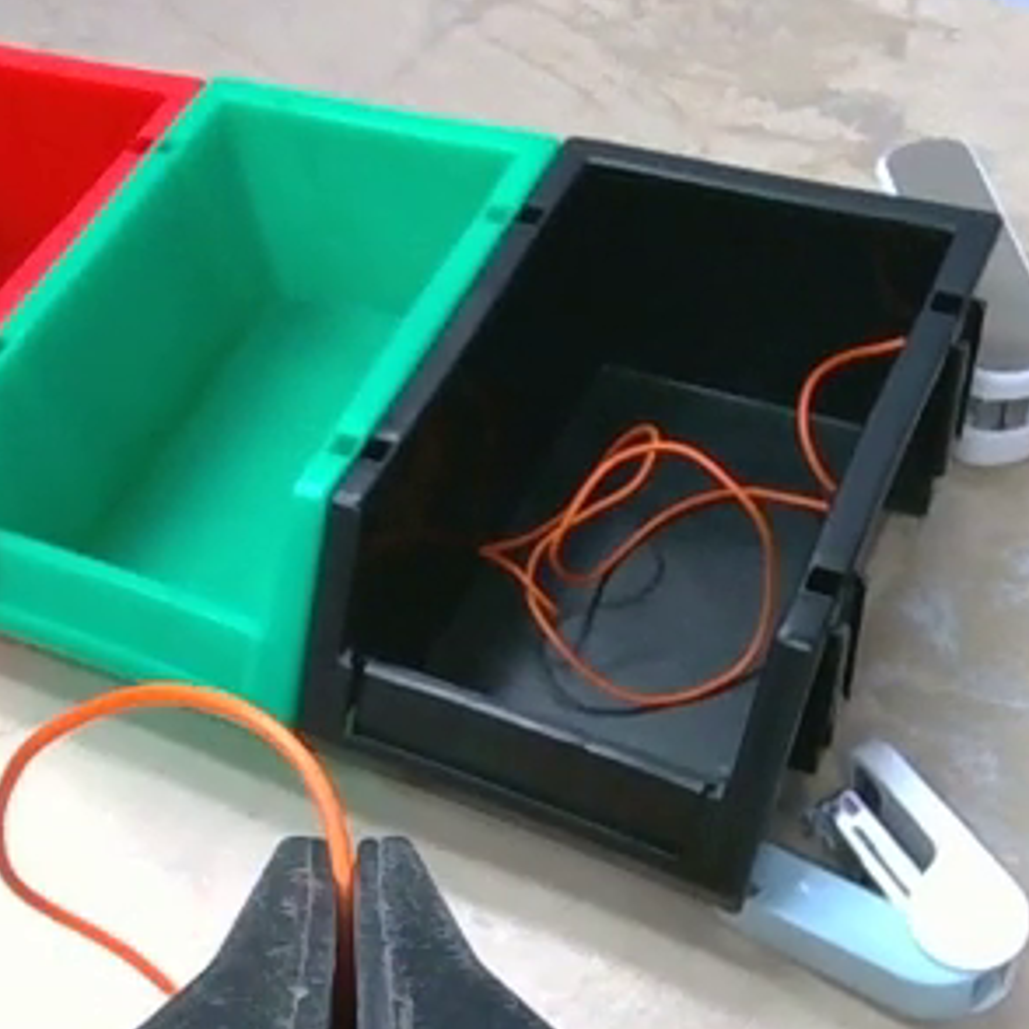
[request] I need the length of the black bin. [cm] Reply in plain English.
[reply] That's around 18.1 centimeters.
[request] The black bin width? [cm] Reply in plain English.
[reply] Somewhere near 12.0 centimeters.
